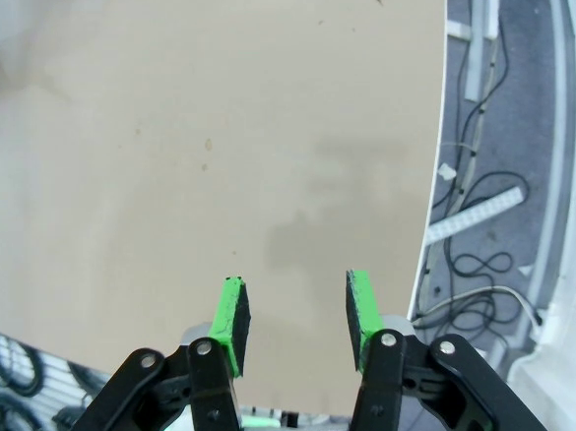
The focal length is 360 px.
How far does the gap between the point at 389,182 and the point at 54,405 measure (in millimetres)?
777

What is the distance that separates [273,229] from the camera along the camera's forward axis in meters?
0.350

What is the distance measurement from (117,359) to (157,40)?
371 millimetres

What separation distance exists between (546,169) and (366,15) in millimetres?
1251

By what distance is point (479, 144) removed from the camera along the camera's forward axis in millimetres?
1150

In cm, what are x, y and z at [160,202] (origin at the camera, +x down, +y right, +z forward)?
(-1.4, -13.0, 35.0)

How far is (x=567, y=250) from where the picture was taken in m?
1.107

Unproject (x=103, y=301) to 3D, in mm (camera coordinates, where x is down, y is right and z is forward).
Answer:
(100, -214, 369)

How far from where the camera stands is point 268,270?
0.356m

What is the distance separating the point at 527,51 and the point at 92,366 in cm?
161.4

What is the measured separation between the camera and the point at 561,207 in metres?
1.141

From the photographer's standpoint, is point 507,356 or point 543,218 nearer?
point 543,218

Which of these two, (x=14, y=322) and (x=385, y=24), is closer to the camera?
(x=385, y=24)

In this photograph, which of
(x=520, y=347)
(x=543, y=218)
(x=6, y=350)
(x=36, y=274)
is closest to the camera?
(x=36, y=274)

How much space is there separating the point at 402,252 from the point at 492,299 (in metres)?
1.154

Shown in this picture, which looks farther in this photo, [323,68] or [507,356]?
[507,356]

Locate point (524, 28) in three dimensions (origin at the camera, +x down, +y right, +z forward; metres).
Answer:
(-0.749, 0.941, 1.059)

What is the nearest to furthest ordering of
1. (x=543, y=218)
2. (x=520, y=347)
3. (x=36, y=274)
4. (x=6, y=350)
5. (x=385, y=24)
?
1. (x=385, y=24)
2. (x=36, y=274)
3. (x=6, y=350)
4. (x=543, y=218)
5. (x=520, y=347)

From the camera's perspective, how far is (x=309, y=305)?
0.360 metres

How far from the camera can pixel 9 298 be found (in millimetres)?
377

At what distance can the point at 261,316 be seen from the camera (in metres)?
0.364

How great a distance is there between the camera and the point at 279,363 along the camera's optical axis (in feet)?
1.221

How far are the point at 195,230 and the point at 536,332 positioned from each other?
1.510 metres
